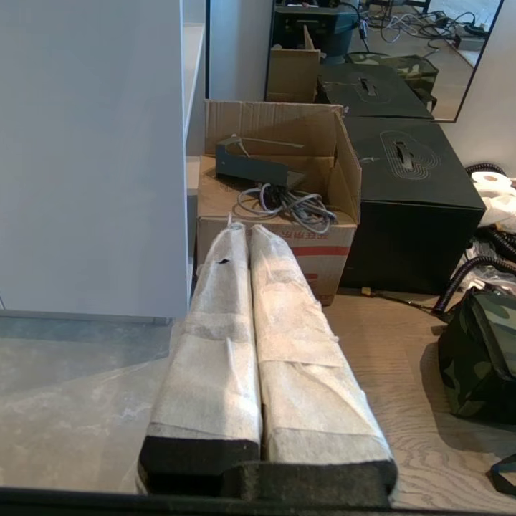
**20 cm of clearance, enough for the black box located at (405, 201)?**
no

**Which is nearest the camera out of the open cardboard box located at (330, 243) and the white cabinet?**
the white cabinet

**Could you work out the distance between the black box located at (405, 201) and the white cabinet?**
approximately 69.0 cm

